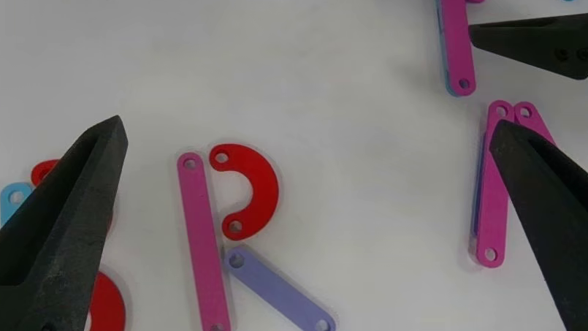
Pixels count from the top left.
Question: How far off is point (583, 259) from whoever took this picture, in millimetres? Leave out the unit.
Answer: 88

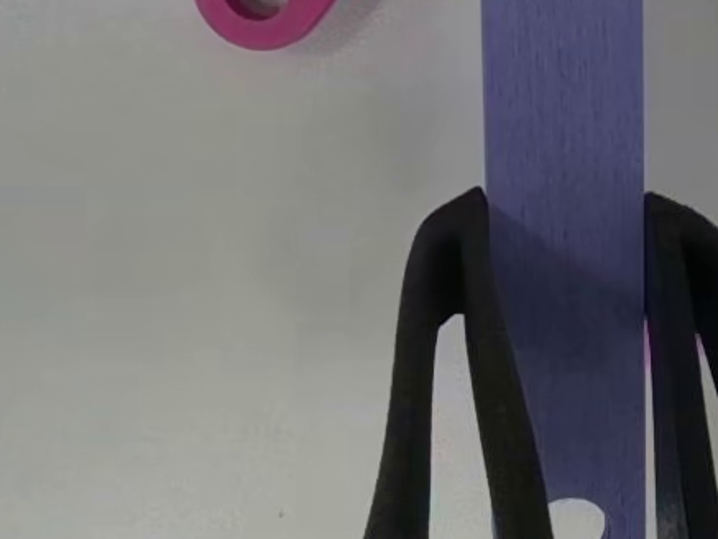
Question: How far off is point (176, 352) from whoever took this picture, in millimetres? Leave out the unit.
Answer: 165

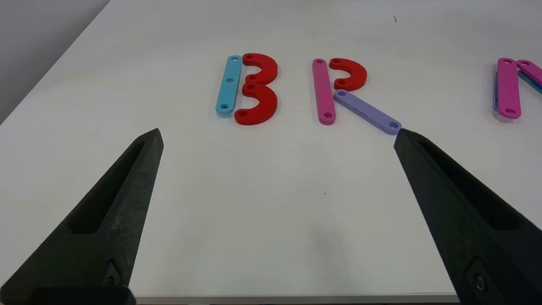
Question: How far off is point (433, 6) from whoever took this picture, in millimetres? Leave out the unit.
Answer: 532

